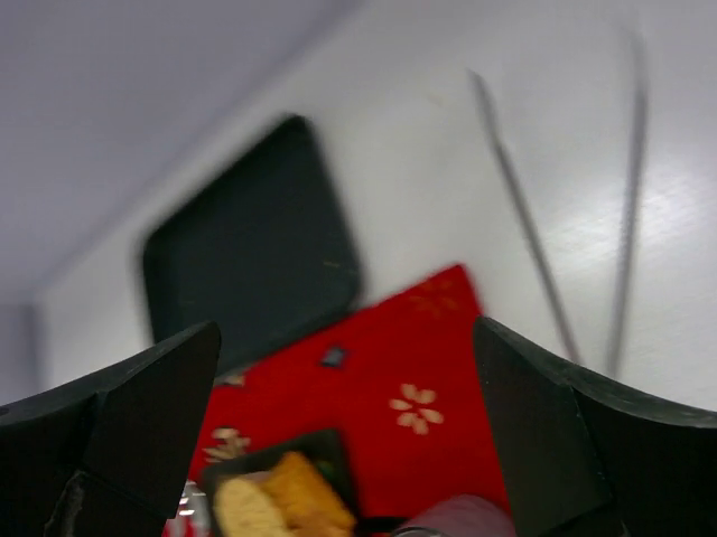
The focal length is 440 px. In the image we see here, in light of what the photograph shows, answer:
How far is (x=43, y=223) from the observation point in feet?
2.15

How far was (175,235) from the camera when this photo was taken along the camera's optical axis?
573mm

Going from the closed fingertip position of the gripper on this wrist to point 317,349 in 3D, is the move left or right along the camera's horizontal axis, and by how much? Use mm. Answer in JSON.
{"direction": "left", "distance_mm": 35}

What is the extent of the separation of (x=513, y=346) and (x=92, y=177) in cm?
64.6

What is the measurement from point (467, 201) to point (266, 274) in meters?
0.23

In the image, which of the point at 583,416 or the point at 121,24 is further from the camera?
the point at 121,24

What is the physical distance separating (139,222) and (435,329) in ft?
1.53

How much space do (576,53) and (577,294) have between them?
185 millimetres

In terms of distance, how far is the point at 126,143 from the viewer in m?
0.56

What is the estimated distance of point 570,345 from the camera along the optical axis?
1.036ft

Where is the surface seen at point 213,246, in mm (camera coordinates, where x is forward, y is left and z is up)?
(532, 177, 30)

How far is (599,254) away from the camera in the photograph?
31.2 cm

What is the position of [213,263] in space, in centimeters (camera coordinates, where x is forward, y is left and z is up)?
(52.9, 17.6, 1.0)

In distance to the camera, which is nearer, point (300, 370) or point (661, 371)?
point (661, 371)

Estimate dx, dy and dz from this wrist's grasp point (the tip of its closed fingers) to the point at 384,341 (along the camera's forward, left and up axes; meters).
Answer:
(0.231, -0.026, -0.041)

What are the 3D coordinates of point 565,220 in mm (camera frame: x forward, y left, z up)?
(327, -152, 38)

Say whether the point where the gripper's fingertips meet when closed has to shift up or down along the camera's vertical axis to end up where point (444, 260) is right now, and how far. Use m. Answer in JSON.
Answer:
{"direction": "up", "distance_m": 0.029}

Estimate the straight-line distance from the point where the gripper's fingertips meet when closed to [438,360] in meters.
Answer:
0.22

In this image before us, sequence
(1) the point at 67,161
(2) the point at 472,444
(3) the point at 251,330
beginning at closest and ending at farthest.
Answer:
(2) the point at 472,444, (3) the point at 251,330, (1) the point at 67,161

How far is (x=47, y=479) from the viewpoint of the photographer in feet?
0.22

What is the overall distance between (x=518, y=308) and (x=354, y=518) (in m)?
0.22

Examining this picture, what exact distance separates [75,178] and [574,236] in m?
0.61

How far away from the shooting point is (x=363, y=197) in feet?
1.39

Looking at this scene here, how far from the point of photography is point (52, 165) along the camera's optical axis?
55.2 cm

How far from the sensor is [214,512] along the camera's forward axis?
455 millimetres

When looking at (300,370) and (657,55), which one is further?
(300,370)

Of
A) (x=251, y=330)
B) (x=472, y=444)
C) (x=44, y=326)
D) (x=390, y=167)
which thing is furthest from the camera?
(x=44, y=326)
